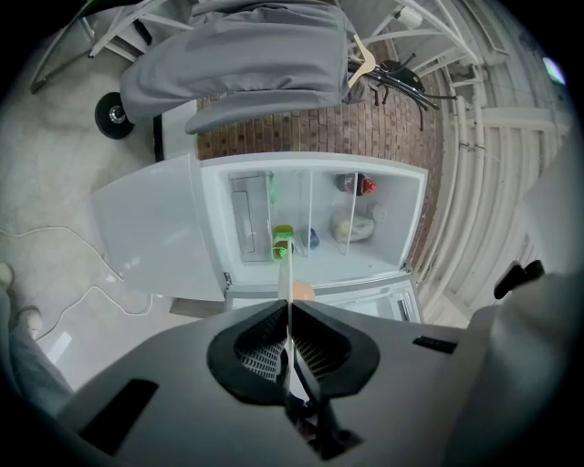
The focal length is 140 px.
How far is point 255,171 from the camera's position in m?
0.466

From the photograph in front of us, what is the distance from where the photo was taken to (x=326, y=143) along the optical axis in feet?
2.753

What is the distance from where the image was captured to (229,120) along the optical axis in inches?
15.18

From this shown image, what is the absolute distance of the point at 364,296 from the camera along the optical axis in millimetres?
453

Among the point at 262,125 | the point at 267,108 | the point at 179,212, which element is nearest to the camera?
the point at 179,212

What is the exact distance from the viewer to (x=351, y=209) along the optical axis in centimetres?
59.4

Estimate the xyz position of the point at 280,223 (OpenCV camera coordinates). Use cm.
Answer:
(-6.1, -5.1, 88.0)

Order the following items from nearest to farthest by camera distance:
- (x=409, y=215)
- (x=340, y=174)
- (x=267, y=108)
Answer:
(x=267, y=108), (x=409, y=215), (x=340, y=174)

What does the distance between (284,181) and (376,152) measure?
0.761 m

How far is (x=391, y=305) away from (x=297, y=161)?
1.985ft

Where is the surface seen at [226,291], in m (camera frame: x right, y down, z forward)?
(-0.235, 0.222, 0.463)

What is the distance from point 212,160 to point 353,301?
2.166 feet

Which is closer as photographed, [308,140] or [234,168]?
[234,168]

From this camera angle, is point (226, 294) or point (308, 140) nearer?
point (226, 294)

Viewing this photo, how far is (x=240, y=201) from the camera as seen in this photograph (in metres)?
0.504

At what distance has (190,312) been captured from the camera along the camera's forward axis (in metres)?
0.775

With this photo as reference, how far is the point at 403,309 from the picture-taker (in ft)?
1.220

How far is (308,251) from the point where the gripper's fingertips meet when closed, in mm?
559

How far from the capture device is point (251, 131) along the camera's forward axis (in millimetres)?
778

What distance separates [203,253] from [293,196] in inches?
23.48

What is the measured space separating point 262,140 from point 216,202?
2.174ft

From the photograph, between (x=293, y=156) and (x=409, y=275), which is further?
(x=409, y=275)

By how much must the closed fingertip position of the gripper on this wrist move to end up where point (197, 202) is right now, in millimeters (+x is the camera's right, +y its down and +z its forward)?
(-266, -134, 229)

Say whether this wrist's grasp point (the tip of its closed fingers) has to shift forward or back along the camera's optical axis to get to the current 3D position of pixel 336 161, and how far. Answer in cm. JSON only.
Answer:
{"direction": "forward", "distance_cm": 26.2}

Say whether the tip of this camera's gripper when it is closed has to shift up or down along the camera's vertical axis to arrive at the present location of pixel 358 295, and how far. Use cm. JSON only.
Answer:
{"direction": "down", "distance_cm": 18.6}

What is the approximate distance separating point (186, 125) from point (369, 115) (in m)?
1.144

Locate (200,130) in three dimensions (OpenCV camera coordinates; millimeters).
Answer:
(-325, -367, 380)
